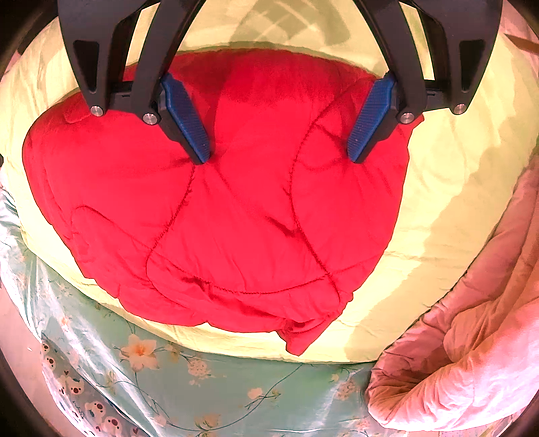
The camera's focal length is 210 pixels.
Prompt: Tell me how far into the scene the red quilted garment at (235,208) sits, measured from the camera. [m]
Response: approx. 0.122 metres

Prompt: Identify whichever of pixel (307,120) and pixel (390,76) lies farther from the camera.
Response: pixel (307,120)

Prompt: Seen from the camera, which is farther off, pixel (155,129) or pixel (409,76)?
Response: pixel (155,129)

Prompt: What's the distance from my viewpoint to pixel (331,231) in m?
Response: approx. 0.132 metres

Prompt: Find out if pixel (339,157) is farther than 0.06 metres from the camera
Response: yep

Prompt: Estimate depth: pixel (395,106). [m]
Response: approx. 0.063 metres

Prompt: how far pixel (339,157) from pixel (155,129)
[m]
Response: approx. 0.110 metres

